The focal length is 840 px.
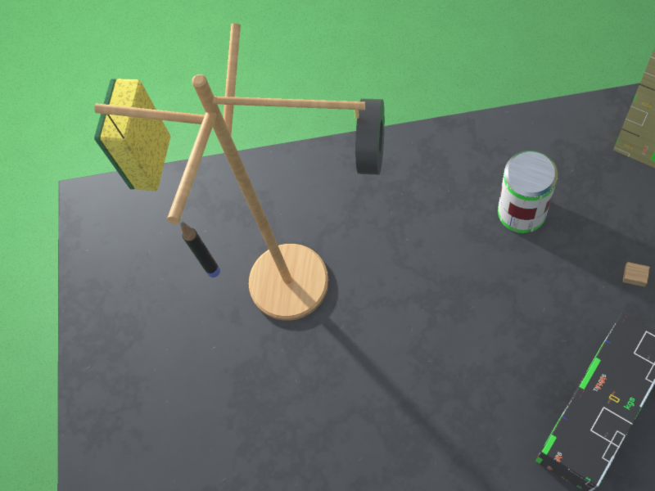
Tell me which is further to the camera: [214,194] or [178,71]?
[178,71]

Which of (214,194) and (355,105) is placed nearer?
(355,105)

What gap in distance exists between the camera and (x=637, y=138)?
114.0cm

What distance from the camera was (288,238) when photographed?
3.931ft

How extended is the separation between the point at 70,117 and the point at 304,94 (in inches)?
22.92

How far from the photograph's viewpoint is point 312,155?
1247mm

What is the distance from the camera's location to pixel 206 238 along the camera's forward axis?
1.213m

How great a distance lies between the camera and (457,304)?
3.715ft

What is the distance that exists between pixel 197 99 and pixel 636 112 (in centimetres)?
121.7

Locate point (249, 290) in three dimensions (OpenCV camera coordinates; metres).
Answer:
(-0.108, 0.062, 1.162)

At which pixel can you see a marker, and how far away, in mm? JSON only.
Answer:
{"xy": [200, 250], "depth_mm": 744}

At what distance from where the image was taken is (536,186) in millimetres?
1053

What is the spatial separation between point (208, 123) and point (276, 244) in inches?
12.51

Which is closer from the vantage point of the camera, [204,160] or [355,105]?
[355,105]

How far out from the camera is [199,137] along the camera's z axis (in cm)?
73.1

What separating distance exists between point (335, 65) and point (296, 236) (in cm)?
95.5

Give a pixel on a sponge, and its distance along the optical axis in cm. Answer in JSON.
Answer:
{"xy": [138, 135], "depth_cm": 86.5}

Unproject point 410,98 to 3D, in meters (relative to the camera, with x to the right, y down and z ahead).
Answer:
(0.197, -0.348, 1.990)

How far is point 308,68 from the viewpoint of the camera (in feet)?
6.745

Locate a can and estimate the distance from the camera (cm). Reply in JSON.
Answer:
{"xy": [526, 191], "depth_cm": 105.2}
